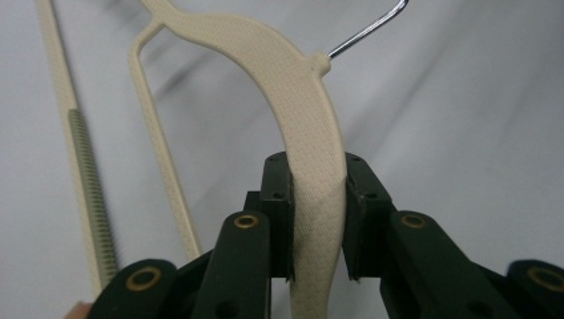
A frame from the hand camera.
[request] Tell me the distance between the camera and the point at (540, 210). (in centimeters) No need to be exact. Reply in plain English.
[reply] I'd say 12 cm.
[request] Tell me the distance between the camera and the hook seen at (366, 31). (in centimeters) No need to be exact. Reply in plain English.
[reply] I'd say 17 cm.
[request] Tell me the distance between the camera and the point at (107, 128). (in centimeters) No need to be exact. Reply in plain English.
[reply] I'd say 16 cm.
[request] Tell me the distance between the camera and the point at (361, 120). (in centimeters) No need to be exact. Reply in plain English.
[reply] I'd say 15 cm.
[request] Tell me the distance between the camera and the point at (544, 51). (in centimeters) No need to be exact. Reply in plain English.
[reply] I'd say 15 cm.
